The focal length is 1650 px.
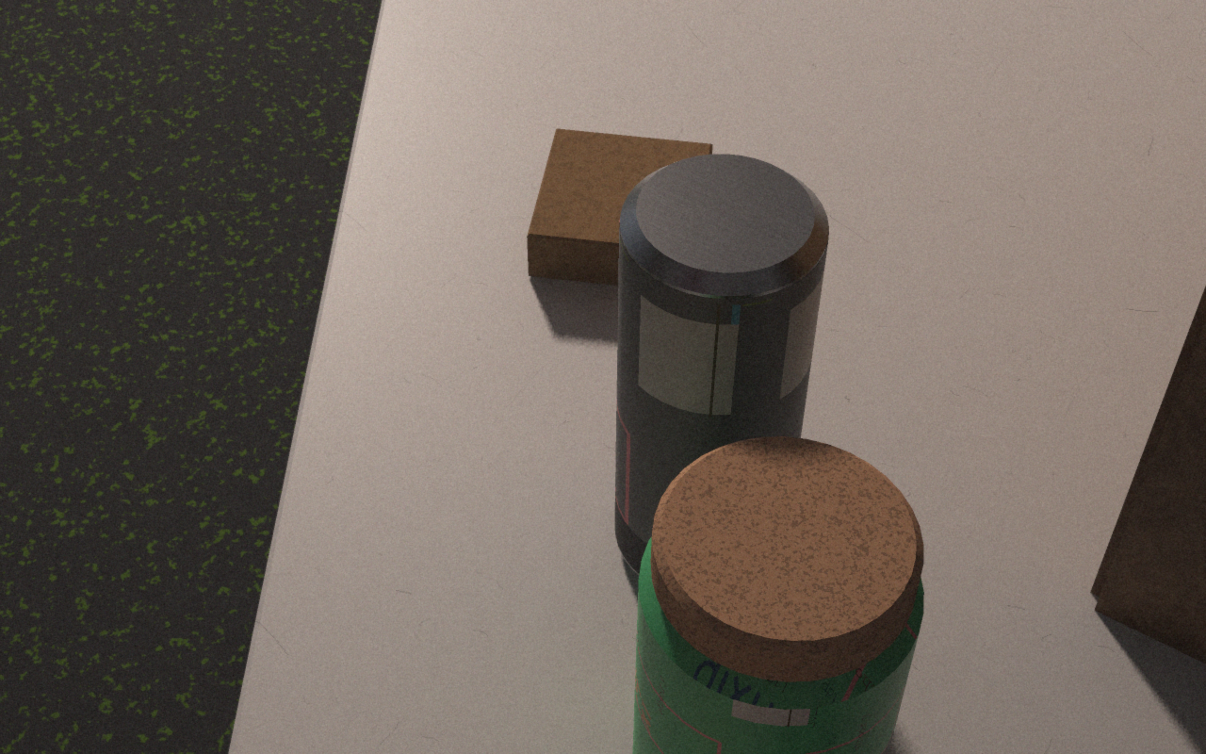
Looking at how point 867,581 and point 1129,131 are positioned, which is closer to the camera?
point 867,581

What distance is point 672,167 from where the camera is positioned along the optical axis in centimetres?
42.7

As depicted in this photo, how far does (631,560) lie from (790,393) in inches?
3.46

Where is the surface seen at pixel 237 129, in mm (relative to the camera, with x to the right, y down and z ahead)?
(-395, -268, 1789)

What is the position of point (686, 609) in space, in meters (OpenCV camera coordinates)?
(0.018, 0.051, 0.362)

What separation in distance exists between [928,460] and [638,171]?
15.3cm

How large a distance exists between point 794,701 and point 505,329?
23.9 centimetres

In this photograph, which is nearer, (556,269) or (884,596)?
(884,596)

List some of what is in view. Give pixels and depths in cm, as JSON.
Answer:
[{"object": "can", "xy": [709, 320], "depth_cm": 40.7}]

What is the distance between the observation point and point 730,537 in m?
0.37

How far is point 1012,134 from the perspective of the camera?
0.65 metres

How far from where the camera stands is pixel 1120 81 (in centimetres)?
67.3

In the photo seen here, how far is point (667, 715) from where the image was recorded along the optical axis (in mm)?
392

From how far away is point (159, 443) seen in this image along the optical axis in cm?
148.5

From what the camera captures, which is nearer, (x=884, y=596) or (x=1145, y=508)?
(x=884, y=596)

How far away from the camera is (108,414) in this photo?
1.51 m

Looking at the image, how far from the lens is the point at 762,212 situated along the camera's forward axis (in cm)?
41.5

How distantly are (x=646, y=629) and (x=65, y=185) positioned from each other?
1.48m
